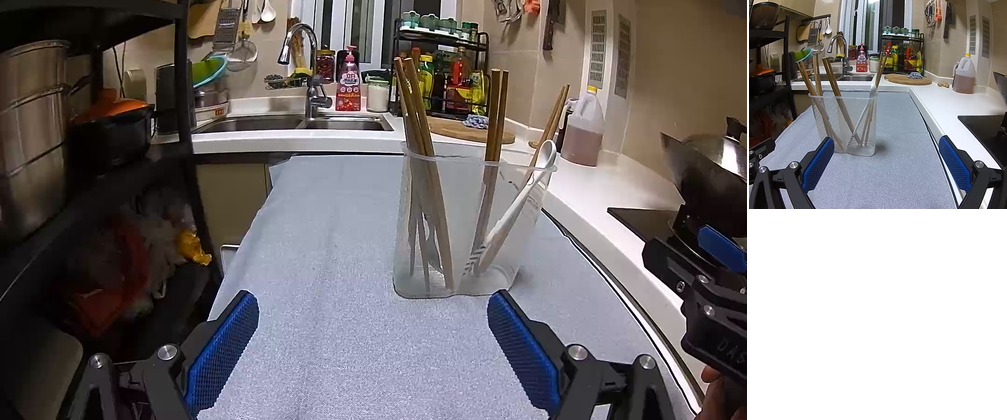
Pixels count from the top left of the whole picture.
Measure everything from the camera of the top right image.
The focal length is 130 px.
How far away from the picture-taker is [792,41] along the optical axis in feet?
3.501

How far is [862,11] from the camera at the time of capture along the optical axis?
3.755 feet

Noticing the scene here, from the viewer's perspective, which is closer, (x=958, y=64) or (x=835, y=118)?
(x=835, y=118)

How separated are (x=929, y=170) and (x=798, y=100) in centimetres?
90.8

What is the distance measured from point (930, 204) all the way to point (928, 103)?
1.296 ft

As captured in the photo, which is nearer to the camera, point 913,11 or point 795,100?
point 795,100

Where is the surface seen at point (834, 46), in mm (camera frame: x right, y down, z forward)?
(-455, -591, 1175)

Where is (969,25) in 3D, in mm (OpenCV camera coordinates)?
(639, -561, 615)

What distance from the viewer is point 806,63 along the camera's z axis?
1093 mm

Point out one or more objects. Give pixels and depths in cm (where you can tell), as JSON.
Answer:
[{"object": "clear plastic utensil holder", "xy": [846, 120]}, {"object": "oil jug", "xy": [964, 74], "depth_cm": 61.6}, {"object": "cutting board", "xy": [907, 79], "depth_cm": 83.7}, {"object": "white counter", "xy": [945, 103], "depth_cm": 49.0}, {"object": "black hob", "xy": [991, 131], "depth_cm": 27.0}, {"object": "grey mat", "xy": [896, 164], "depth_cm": 27.1}]

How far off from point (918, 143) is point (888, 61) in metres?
0.885

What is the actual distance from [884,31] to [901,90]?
63.7cm

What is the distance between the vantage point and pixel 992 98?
0.580 m

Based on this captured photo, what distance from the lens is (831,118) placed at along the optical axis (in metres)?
0.272

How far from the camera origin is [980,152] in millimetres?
208

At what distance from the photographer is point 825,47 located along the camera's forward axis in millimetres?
1195

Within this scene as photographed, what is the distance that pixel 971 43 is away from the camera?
2.127 ft

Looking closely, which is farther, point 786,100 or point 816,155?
point 786,100
